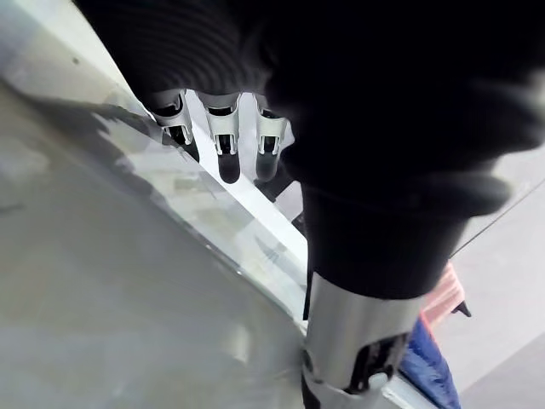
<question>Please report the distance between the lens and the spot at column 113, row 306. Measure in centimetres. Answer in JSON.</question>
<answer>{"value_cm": 7.9}</answer>
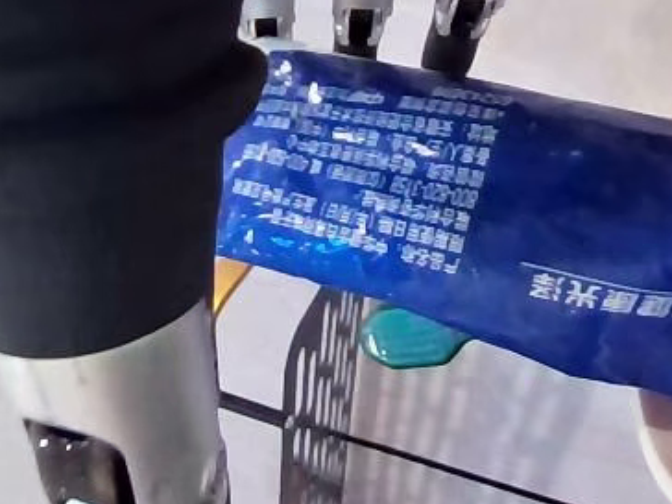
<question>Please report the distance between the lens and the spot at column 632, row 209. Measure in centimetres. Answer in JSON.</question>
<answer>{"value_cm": 10.3}</answer>
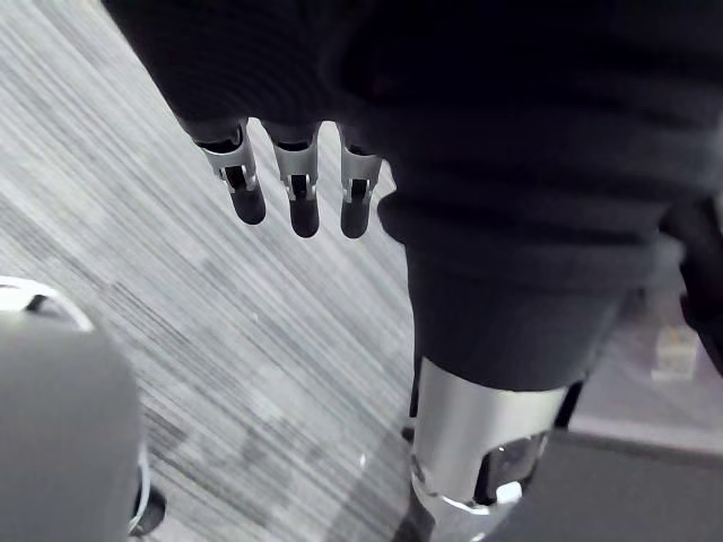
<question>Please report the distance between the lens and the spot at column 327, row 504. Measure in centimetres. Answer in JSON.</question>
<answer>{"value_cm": 64.2}</answer>
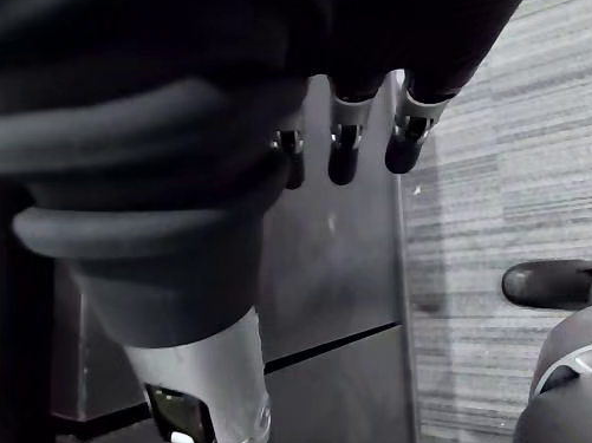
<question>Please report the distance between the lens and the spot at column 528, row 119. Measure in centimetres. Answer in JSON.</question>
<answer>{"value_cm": 58.9}</answer>
